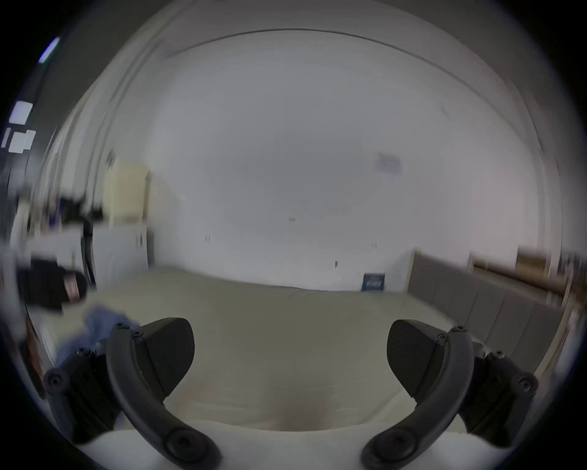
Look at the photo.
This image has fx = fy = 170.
<question>Checking: how far is the spot at pixel (419, 119) from my camera right now? (in cm) Answer in JSON.</question>
<answer>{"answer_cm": 100.5}</answer>
<question>Checking: how far is the spot at pixel (289, 192) from my camera right now? (in cm) Answer in JSON.</question>
<answer>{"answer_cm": 116.8}</answer>
<question>Checking: how far is the spot at pixel (170, 249) from my camera right now? (in cm) Answer in JSON.</question>
<answer>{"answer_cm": 129.3}</answer>
<question>Checking: how far is the spot at pixel (352, 176) from my camera right now? (in cm) Answer in JSON.</question>
<answer>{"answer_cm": 112.1}</answer>
<question>Checking: how far is the spot at pixel (193, 252) from my camera right now? (in cm) Answer in JSON.</question>
<answer>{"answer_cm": 127.3}</answer>
<question>Checking: how far is the spot at pixel (326, 217) from my camera right now? (in cm) Answer in JSON.</question>
<answer>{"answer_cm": 116.7}</answer>
<question>Looking at this photo, what's the depth of the spot at pixel (311, 337)? (in cm) Answer in JSON.</question>
<answer>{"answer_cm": 60.3}</answer>
<question>Determine the distance from the spot at pixel (289, 192) to the spot at pixel (193, 252). (in cm) Answer in JSON.</question>
<answer>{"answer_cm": 91.1}</answer>
